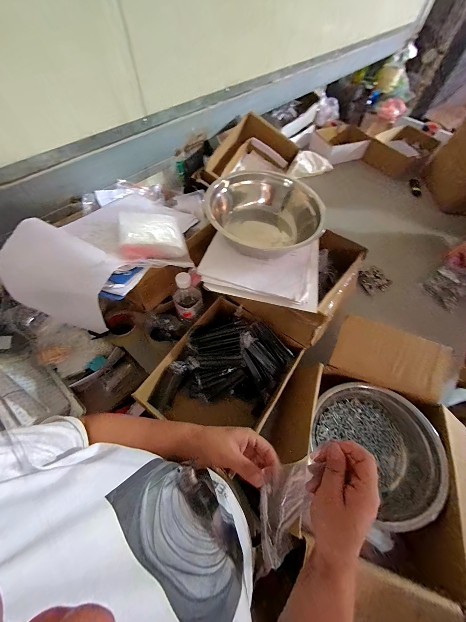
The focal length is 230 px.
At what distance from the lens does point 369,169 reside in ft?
3.778

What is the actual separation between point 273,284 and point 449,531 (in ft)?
1.682

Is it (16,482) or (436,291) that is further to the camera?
(436,291)

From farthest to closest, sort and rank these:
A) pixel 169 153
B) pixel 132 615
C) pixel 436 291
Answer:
pixel 436 291
pixel 169 153
pixel 132 615

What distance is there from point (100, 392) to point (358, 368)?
0.664 meters

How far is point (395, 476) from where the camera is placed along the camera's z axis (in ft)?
1.601

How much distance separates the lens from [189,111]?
2.064 ft

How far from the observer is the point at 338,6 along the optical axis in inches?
32.83

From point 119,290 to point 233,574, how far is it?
1.330 feet

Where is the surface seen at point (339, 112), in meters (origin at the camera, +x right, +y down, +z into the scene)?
(0.611, -1.134, 1.311)

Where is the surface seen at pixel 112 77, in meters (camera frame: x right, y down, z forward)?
(-0.279, -0.541, 0.533)

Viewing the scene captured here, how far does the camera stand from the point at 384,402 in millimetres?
551

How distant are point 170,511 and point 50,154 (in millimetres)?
658

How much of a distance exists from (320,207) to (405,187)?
0.970 meters

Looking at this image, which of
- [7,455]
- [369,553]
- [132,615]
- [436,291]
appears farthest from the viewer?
[436,291]

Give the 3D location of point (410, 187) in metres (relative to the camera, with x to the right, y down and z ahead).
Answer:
(0.854, -0.593, 1.104)

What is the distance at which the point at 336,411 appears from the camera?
1.789 ft

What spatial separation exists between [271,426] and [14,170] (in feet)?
2.423

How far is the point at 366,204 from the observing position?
1129mm

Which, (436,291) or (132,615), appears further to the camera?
(436,291)

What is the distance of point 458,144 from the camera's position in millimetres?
997

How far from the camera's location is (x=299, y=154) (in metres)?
1.008

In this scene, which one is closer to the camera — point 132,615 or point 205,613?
point 132,615
